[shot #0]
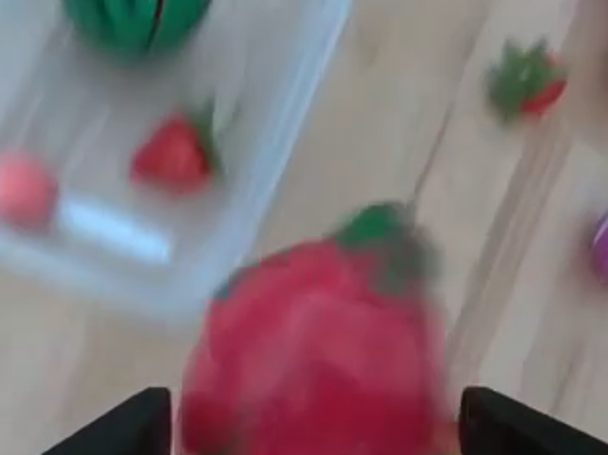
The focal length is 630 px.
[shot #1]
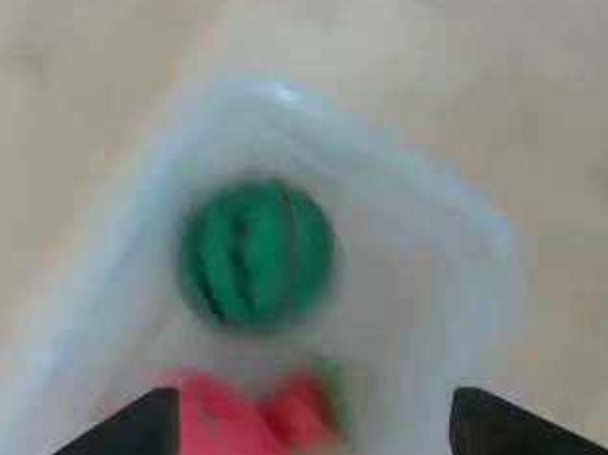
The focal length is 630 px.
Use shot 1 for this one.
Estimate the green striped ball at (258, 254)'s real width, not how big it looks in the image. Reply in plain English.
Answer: Around 5.7 centimetres, I'd say.
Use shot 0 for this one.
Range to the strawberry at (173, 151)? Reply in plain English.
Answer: About 25.7 centimetres from the camera.
